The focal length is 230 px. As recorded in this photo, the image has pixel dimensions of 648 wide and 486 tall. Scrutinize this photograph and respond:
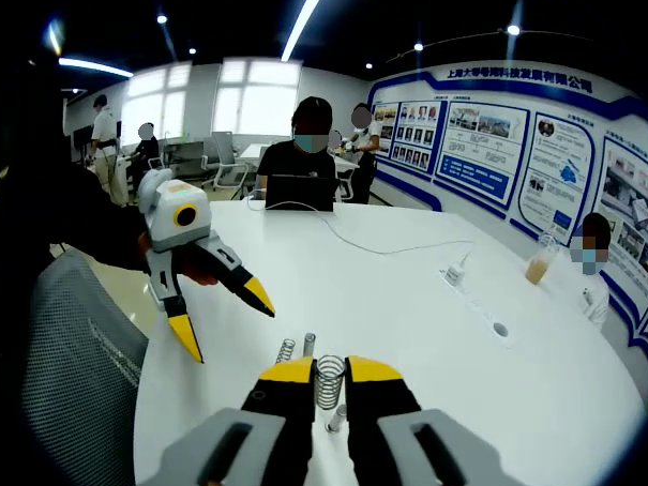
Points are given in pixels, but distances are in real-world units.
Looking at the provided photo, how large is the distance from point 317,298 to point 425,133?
3195mm

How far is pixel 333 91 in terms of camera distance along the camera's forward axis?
13.109ft

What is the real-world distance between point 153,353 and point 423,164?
131.09 inches

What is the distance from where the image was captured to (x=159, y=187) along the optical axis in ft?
0.613

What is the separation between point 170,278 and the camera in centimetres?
19.0

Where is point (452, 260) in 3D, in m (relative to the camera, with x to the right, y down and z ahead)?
(0.363, 0.047, 0.564)

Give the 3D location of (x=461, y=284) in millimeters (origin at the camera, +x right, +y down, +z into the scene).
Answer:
(326, 96, 460)

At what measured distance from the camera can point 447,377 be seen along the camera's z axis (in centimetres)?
23.9

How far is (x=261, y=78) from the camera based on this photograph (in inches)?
138.78

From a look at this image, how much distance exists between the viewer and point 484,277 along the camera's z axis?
0.503 metres

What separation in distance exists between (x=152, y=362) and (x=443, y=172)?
3.040 meters

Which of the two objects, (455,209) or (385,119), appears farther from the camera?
(385,119)

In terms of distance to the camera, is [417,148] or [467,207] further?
[417,148]

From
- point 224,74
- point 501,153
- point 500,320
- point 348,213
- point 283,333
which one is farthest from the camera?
point 224,74

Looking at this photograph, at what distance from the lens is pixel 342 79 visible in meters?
3.897

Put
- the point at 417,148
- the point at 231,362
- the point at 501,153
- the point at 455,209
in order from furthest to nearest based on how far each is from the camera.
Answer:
the point at 417,148 > the point at 455,209 > the point at 501,153 > the point at 231,362

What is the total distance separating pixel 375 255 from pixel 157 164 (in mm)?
3891

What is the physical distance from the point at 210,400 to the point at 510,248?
7.928ft

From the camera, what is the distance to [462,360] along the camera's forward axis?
0.870 feet

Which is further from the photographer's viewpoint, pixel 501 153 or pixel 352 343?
pixel 501 153

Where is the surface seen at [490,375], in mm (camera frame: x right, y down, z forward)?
(255, 202, 232)

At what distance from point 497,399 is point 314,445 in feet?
0.861

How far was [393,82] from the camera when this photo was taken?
10.570 feet
